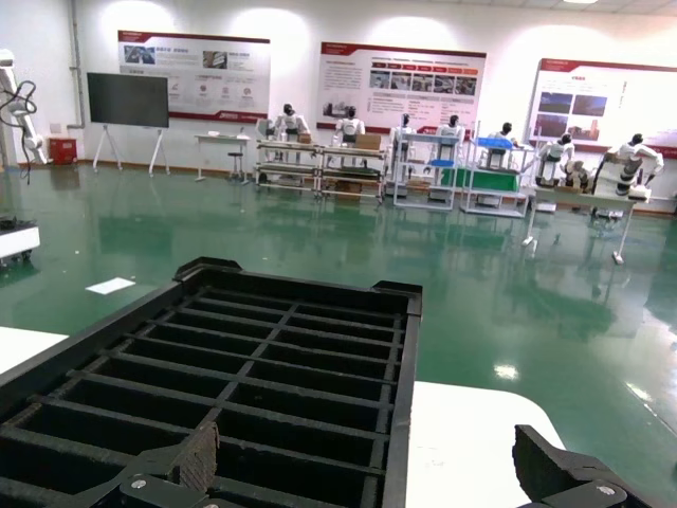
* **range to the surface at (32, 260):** 3.13 metres.
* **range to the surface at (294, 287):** 0.59 metres.
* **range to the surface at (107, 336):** 0.42 metres.
